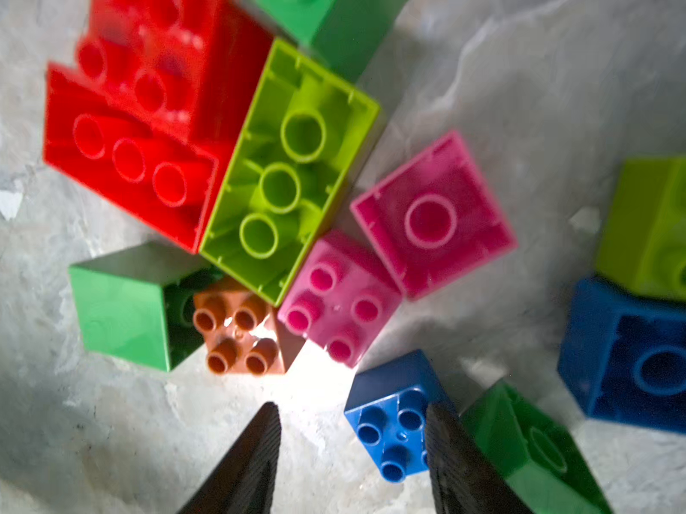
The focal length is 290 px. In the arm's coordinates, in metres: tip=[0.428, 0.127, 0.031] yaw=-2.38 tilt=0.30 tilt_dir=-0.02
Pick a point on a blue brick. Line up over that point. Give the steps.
Blue brick: pixel (654, 363)
Spot straight below the gripper: (355, 390)
Error right in the image: about 0.084 m
Error up in the image: about 0.026 m
Image right, in the arm's axes = (cos(yaw), sin(yaw)) = (cos(-2.38), sin(-2.38)) = (-0.724, -0.690)
Image up, in the arm's axes = (-sin(yaw), cos(yaw)) = (0.690, -0.724)
Move = error right * image right + error up * image up = 0.084 * (-0.724, -0.690) + 0.026 * (0.690, -0.724) = (-0.043, -0.077) m
New position = tip + move = (0.428, 0.127) + (-0.043, -0.077) = (0.385, 0.050) m
Distance to move = sqrt((-0.043)^2 + (-0.077)^2) = 0.088 m
Lined up before the move (within 0.02 m)? 0.088 >= 0.02, so no
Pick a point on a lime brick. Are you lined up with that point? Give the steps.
Lime brick: pixel (674, 252)
Spot straight below the gripper: (355, 390)
Error right in the image: about 0.079 m
Error up in the image: about 0.056 m
Image right, in the arm's axes = (cos(yaw), sin(yaw)) = (cos(-2.38), sin(-2.38)) = (-0.724, -0.690)
Image up, in the arm's axes = (-sin(yaw), cos(yaw)) = (0.690, -0.724)
Move = error right * image right + error up * image up = 0.079 * (-0.724, -0.690) + 0.056 * (0.690, -0.724) = (-0.019, -0.095) m
New position = tip + move = (0.428, 0.127) + (-0.019, -0.095) = (0.409, 0.032) m
Distance to move = sqrt((-0.019)^2 + (-0.095)^2) = 0.097 m
Lined up (within 0.02 m)? 0.097 >= 0.02, so no
